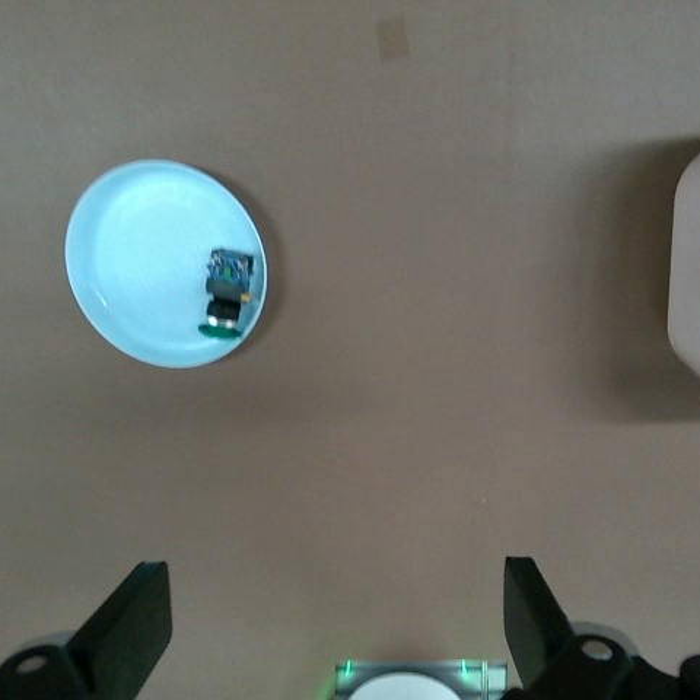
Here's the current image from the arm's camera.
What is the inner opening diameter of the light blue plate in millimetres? 177
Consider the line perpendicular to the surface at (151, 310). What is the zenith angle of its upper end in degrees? 1
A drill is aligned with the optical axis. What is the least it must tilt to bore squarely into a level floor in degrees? 18
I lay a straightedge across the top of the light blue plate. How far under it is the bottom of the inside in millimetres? 17
